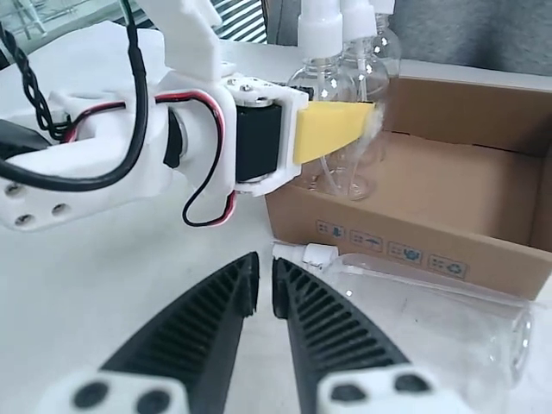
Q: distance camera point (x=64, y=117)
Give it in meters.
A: Roughly 0.182 meters.
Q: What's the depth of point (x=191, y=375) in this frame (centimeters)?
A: Roughly 8.2 centimeters.
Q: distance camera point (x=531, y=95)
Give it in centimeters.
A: Roughly 29.4 centimeters.
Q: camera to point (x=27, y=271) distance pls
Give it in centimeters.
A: Roughly 29.6 centimeters.
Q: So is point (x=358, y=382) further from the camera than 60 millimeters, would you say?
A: Yes.
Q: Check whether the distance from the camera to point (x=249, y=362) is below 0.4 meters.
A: Yes.
